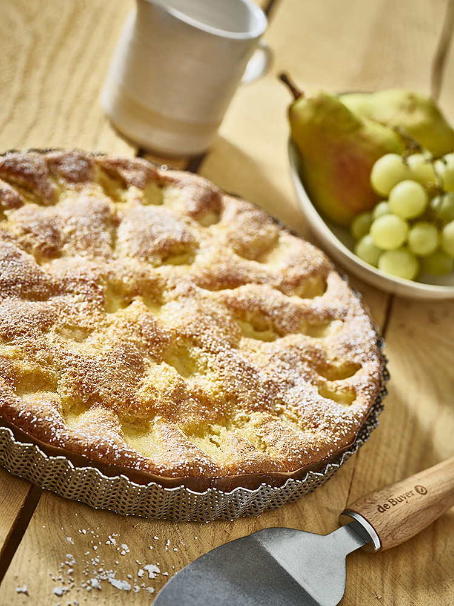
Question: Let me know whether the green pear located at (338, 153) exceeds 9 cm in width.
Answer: No

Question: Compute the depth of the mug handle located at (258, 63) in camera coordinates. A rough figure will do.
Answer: Roughly 61 cm

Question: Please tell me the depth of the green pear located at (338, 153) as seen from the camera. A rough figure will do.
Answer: Roughly 59 cm

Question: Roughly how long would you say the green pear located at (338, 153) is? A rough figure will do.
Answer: Roughly 11 cm

